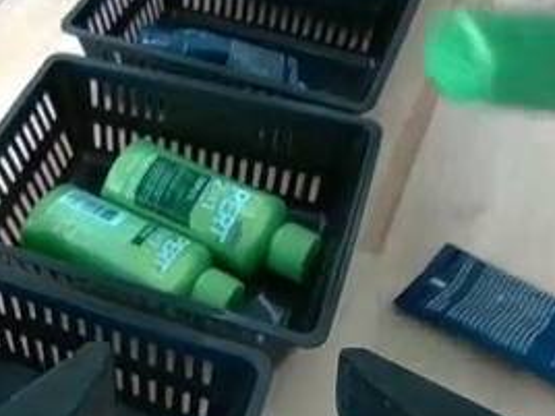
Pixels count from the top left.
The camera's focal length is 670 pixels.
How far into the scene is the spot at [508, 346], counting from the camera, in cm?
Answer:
28.3 centimeters
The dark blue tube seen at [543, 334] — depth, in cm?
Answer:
28.6 centimeters
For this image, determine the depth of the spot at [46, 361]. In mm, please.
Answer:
258 millimeters
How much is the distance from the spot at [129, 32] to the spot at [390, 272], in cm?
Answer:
19.6 centimeters
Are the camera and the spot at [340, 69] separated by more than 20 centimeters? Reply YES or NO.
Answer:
YES
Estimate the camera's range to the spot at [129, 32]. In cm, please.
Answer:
37.8 centimeters
